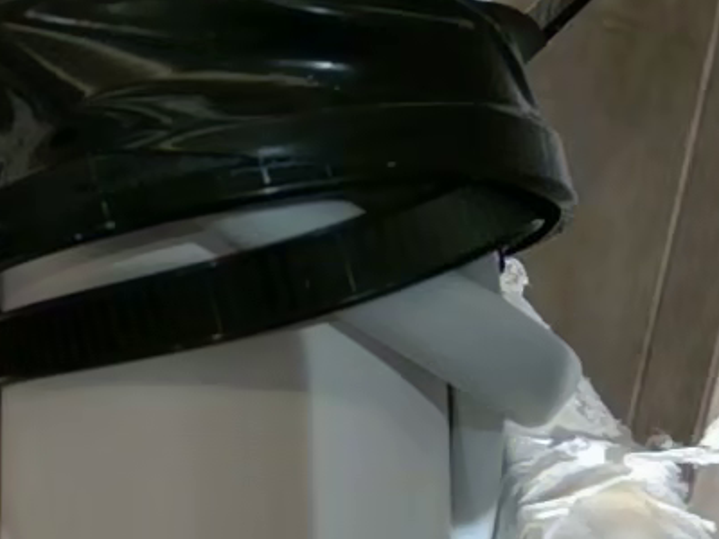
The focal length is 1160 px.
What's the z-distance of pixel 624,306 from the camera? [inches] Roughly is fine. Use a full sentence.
Measured from the camera, pixel 624,306 is 27 inches away.
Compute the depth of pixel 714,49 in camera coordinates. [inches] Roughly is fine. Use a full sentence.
In camera coordinates, pixel 714,49 has a depth of 25 inches.
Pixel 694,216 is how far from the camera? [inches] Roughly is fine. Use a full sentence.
Pixel 694,216 is at a depth of 25 inches.
